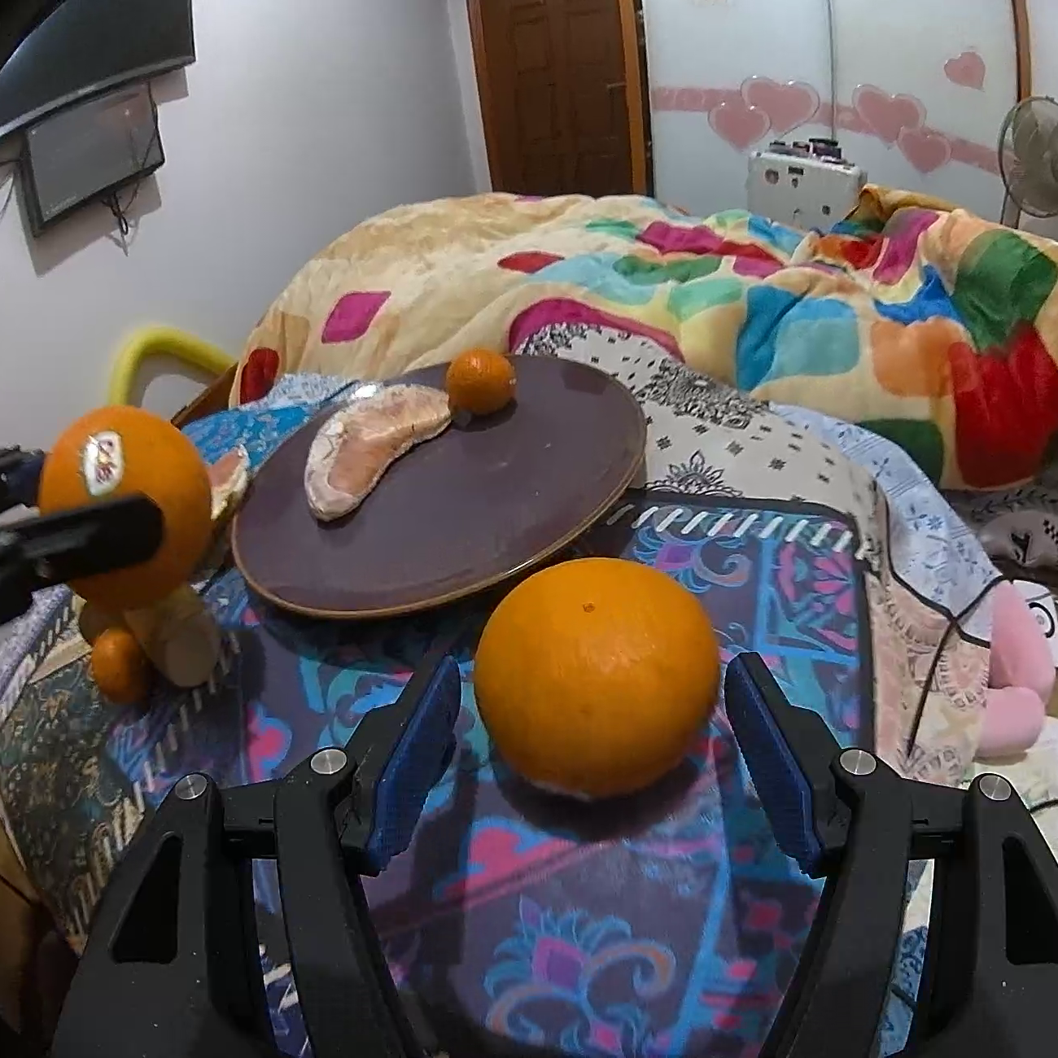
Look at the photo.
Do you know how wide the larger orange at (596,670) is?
56 mm.

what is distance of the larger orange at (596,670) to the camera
100 mm.

